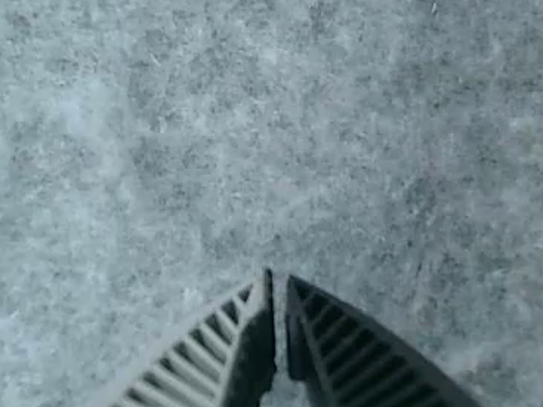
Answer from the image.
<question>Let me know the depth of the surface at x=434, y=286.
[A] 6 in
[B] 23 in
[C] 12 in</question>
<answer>A</answer>
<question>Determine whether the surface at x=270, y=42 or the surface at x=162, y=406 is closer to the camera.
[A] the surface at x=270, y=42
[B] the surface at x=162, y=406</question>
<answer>B</answer>
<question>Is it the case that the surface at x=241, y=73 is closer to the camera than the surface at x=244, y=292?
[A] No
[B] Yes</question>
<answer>A</answer>
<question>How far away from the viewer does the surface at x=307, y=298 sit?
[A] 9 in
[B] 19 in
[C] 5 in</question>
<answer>C</answer>
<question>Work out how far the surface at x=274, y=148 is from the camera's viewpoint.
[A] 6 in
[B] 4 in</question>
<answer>A</answer>
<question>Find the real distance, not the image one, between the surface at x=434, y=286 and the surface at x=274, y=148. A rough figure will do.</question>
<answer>2 in.</answer>
